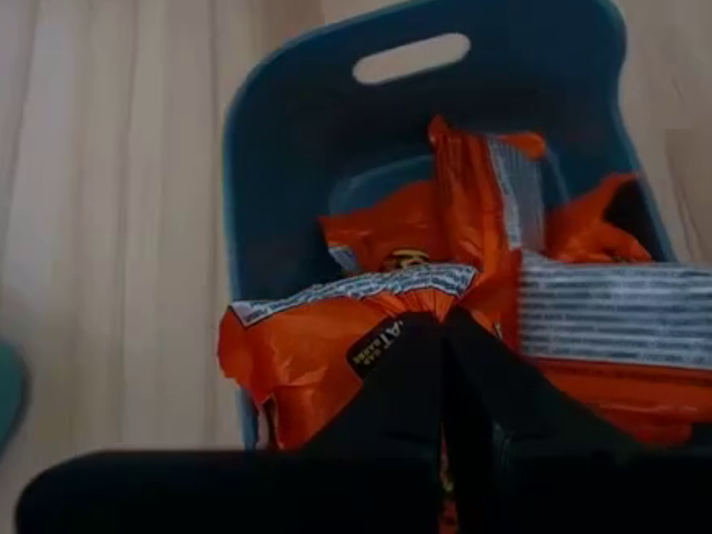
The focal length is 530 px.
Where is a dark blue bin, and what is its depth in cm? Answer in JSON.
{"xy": [324, 133], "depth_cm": 17.0}
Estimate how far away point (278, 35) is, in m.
0.219
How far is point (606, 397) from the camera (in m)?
0.112
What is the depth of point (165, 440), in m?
0.178
